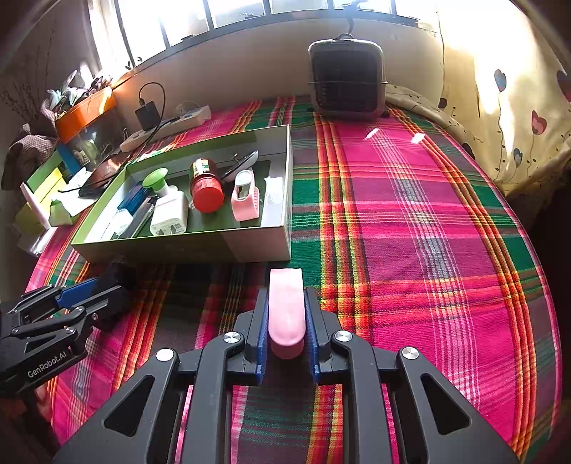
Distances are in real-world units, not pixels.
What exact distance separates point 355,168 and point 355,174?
1.0 centimetres

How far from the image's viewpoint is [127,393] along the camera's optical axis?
4.2 cm

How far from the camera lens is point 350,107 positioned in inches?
10.81

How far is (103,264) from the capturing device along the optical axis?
17.8 centimetres

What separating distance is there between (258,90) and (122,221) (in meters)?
0.44

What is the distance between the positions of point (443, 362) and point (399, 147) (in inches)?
9.39

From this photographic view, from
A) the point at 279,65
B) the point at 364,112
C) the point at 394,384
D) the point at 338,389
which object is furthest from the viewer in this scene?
the point at 279,65

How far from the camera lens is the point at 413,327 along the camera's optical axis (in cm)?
10.5

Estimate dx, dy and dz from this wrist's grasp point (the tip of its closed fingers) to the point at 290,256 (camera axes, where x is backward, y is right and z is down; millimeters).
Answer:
(-22, 3, -25)

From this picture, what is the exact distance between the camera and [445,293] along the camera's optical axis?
0.11 metres

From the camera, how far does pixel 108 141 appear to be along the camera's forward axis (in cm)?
47.7

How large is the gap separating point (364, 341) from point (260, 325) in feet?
0.14

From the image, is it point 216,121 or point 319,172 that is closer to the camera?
point 319,172

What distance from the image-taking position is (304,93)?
0.43 meters

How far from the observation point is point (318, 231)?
0.16 metres

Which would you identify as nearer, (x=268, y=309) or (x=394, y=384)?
(x=394, y=384)

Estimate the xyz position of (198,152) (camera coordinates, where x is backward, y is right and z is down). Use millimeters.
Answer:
(-237, -103, -105)

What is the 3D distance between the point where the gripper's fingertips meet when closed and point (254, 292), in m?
0.02

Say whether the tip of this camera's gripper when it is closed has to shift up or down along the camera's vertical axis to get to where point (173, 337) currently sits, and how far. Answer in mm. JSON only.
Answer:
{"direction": "down", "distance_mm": 29}

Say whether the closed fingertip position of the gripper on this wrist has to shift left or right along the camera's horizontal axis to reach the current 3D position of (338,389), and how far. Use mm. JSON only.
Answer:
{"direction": "right", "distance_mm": 27}

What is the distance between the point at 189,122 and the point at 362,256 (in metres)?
0.44

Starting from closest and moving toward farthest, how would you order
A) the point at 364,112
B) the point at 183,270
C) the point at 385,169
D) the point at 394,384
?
the point at 394,384 < the point at 183,270 < the point at 385,169 < the point at 364,112

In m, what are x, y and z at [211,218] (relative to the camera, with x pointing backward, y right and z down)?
(-0.190, -0.066, -0.019)

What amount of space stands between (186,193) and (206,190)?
6.6cm

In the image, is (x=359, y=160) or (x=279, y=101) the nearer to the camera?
(x=359, y=160)

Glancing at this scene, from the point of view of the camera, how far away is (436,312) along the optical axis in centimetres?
10.7

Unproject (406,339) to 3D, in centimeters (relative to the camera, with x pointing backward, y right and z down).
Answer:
(-10.2, 7.0, 5.7)
